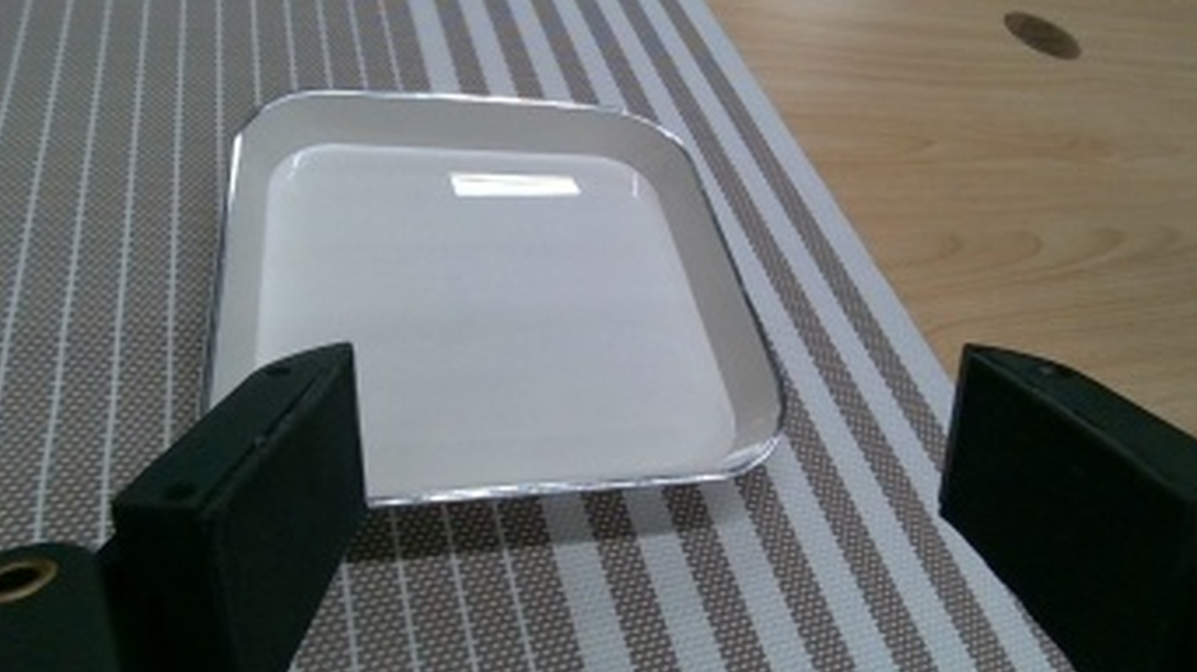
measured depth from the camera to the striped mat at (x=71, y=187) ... 22.7 centimeters
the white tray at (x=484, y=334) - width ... 15.4 centimeters
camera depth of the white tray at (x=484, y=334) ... 22.7 centimeters
